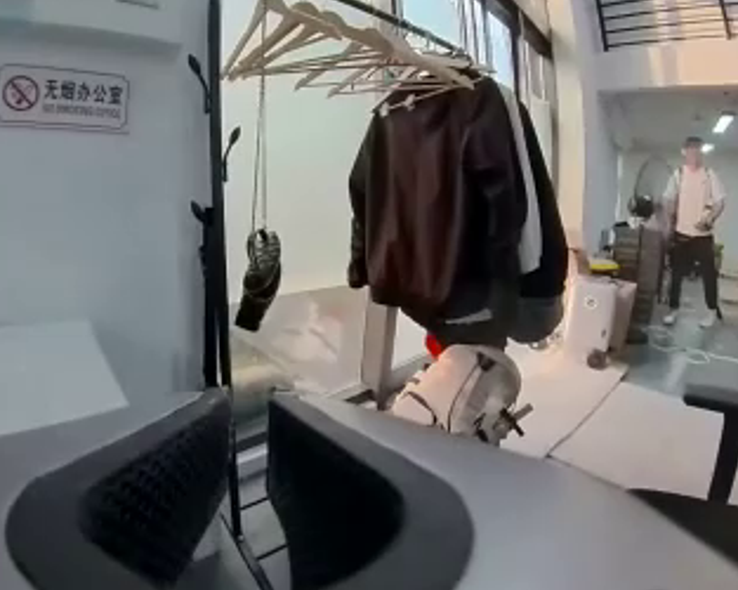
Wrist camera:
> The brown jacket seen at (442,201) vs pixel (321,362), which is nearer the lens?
The brown jacket seen at (442,201).
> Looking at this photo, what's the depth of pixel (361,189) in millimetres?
1191 mm.
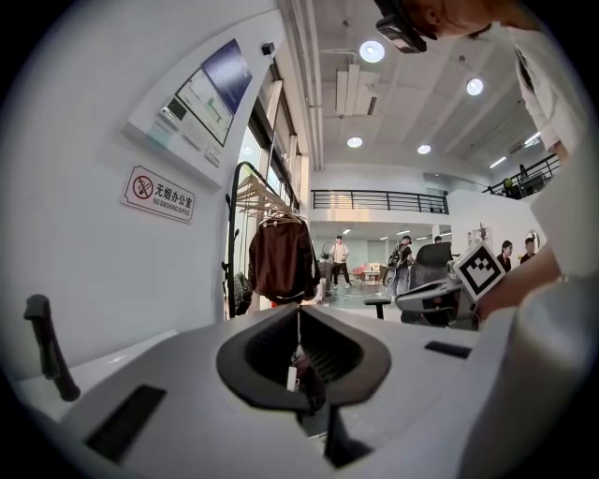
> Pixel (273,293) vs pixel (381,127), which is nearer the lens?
Pixel (273,293).
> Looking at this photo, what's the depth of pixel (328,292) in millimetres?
3705 mm.
